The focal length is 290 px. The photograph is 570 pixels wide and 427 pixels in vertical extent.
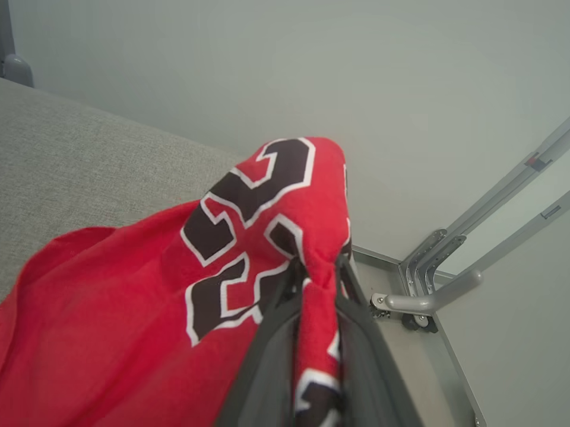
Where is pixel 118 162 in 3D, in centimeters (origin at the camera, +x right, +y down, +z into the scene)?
(-14.6, -4.5, 27.5)

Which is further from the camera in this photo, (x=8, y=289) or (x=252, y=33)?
(x=252, y=33)

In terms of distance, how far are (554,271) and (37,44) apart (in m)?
0.994

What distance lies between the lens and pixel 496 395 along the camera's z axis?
1.620ft

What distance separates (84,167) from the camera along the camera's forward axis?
253mm

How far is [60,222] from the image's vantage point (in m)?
0.207

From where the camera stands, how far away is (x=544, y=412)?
0.410m

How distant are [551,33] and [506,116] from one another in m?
0.148

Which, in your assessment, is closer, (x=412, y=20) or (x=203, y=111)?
(x=412, y=20)

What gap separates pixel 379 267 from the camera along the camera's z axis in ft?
2.899

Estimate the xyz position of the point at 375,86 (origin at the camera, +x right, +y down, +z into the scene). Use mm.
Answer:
(166, -234, 542)

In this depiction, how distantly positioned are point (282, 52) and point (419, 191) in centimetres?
43.0

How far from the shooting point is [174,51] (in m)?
0.529

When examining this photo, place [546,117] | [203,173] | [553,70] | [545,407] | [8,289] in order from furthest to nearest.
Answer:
1. [546,117]
2. [553,70]
3. [545,407]
4. [203,173]
5. [8,289]

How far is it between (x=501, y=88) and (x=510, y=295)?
1.346 feet

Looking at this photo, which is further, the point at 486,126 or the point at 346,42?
the point at 486,126

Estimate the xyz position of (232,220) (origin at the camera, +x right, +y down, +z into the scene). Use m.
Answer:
(-0.020, 0.003, 0.117)

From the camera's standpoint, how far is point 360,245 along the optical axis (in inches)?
32.56

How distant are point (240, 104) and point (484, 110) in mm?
476

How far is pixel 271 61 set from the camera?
52.8 cm

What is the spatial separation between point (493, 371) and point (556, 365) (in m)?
0.121

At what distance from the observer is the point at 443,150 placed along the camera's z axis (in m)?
0.615

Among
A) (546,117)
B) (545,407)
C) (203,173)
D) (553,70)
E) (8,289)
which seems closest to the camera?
(8,289)
